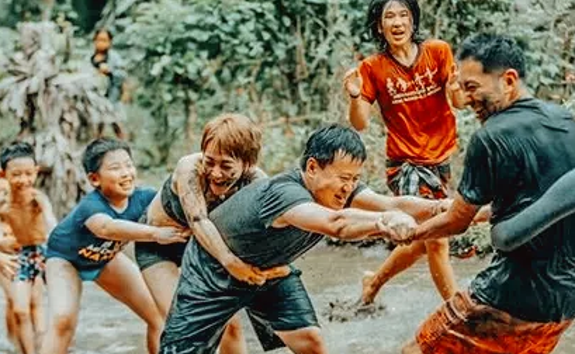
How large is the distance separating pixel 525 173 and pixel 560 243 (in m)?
0.31

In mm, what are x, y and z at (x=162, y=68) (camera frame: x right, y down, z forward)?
(-1390, -1211, 13198)

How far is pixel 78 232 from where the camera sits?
6.77 meters

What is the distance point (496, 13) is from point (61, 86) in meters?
4.73

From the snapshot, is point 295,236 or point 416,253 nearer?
point 295,236

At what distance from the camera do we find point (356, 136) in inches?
194

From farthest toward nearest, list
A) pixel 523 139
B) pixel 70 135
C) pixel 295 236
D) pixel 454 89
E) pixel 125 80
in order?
pixel 125 80
pixel 70 135
pixel 454 89
pixel 295 236
pixel 523 139

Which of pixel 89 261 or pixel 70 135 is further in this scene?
pixel 70 135

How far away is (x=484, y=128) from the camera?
14.4ft

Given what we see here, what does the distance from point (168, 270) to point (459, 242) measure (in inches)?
147

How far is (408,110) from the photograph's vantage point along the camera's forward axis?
7.01m

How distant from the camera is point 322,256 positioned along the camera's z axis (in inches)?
411

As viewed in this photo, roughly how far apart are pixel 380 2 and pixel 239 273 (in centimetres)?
226

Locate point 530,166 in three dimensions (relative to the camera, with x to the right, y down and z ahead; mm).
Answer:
(909, -40, 4378)

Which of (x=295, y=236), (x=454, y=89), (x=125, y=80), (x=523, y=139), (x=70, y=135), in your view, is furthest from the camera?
(x=125, y=80)

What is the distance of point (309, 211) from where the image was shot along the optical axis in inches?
187

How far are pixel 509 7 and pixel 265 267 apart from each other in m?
7.28

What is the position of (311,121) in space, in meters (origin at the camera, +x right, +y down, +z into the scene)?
(0.26, -0.60, 12.73)

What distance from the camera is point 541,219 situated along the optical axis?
4.03 metres

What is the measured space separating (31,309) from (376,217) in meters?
4.18

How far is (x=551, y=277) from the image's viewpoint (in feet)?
14.6

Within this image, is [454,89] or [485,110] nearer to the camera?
[485,110]

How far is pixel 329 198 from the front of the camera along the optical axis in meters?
5.02
